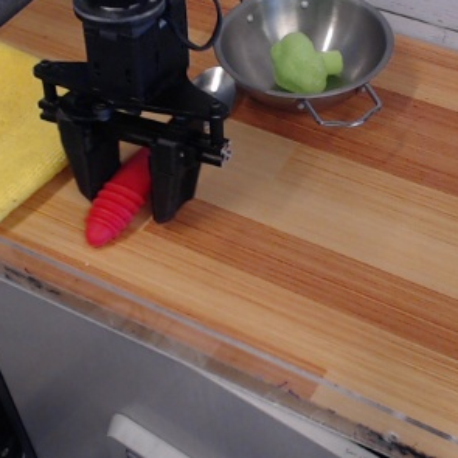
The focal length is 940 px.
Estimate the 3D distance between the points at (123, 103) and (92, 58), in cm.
2.4
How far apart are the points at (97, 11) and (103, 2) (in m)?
0.005
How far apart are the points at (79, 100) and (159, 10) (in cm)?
6.9
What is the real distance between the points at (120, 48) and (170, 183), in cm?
6.8
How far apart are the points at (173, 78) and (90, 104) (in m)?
0.04
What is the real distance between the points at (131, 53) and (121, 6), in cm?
2.1
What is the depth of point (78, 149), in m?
0.46
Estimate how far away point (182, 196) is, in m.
0.47
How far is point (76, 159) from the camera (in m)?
0.46
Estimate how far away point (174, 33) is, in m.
0.44
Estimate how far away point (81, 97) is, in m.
0.45
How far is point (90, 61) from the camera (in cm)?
42.6
